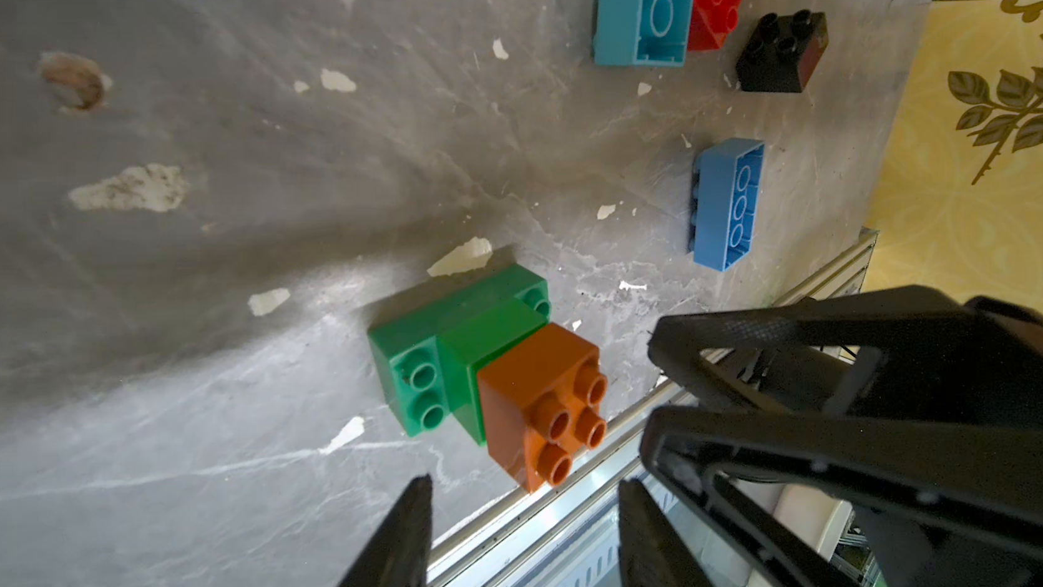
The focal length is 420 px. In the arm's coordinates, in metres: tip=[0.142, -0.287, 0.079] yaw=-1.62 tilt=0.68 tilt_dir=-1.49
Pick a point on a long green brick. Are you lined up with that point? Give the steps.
Long green brick: at (406, 350)
Spot straight below the gripper: (421, 390)
Gap right in the picture ≈ -0.002 m
Gap up in the picture ≈ 0.013 m
Picture right, in the arm's axes = (cos(yaw), sin(yaw)) = (cos(-1.62), sin(-1.62)) = (-0.049, -0.999)
Picture up, in the arm's axes = (-sin(yaw), cos(yaw)) = (0.999, -0.049)
Move = gap right × picture right + gap up × picture up = -0.002 × (-0.049, -0.999) + 0.013 × (0.999, -0.049) = (0.013, 0.001) m
Goal = tip + move = (0.142, -0.287) + (0.013, 0.001) = (0.155, -0.286) m
Length of the move = √(0.013² + 0.001²) = 0.013 m
Lined up (within 0.02 m)? 0.013 < 0.02, so yes
